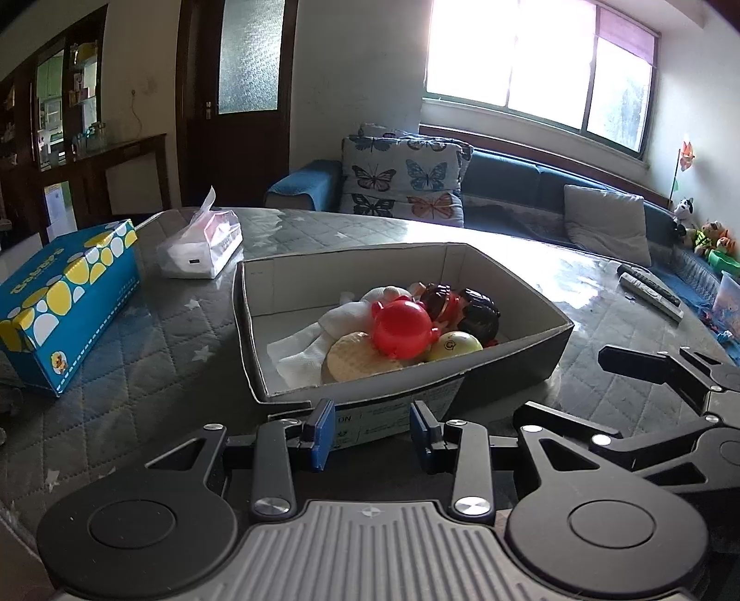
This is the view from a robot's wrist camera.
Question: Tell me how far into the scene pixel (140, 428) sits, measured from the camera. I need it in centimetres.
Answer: Its depth is about 23.0 cm.

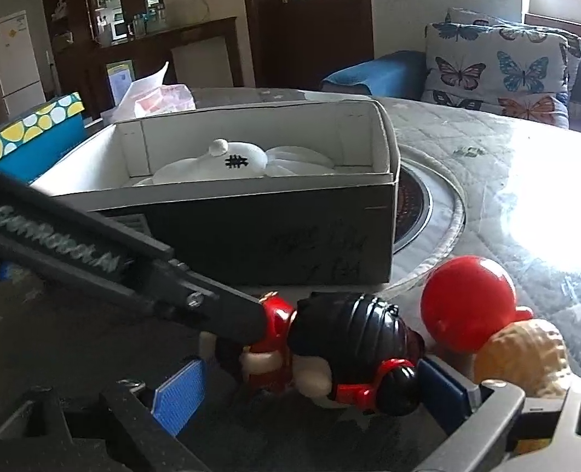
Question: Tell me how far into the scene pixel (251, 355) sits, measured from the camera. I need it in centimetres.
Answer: Its depth is about 16.8 cm.

